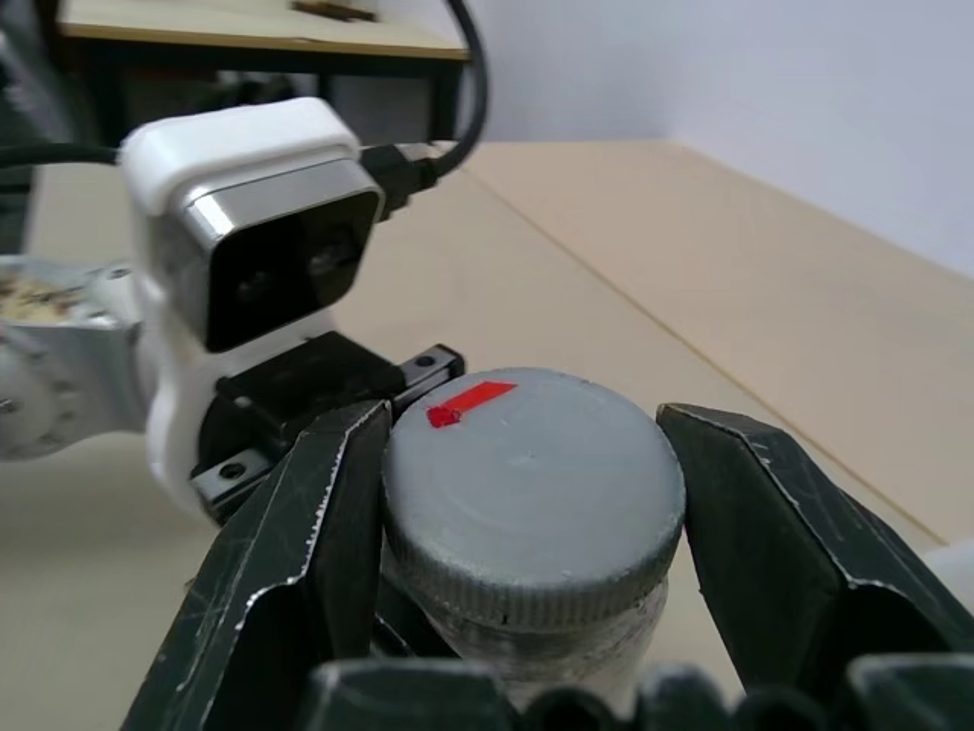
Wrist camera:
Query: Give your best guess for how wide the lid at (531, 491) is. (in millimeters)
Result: 43 millimeters.
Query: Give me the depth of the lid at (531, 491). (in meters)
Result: 0.085 meters.
